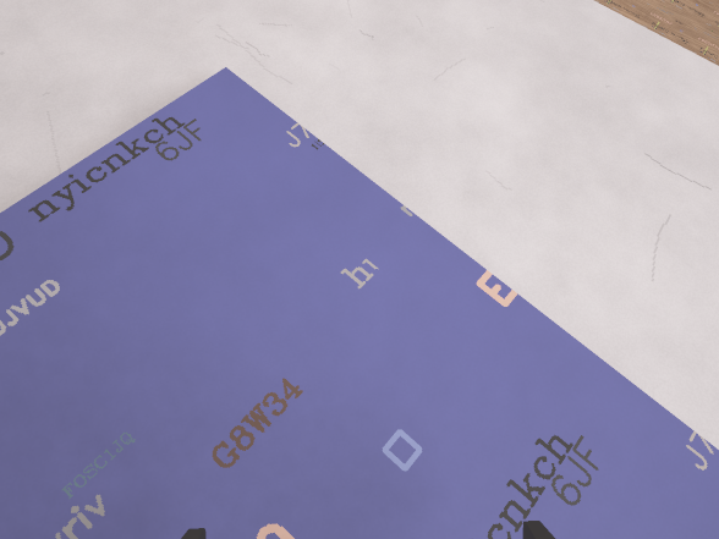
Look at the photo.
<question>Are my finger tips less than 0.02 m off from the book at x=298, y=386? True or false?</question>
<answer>false</answer>
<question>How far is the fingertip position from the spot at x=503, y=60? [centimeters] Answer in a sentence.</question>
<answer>The separation between the fingertips and the spot at x=503, y=60 measures 21.5 cm.</answer>
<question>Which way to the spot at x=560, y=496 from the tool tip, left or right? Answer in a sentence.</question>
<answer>Measured against the claw, the spot at x=560, y=496 lies right.</answer>
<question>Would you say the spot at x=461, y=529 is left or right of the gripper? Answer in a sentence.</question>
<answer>With the gripper as reference, the spot at x=461, y=529 sits to the right.</answer>
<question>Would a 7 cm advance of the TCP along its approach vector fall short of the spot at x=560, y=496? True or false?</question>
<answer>false</answer>
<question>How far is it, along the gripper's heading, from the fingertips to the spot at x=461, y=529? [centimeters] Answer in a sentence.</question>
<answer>In the pointing direction, the distance still to close between the jaws and the spot at x=461, y=529 is 2.4 cm.</answer>
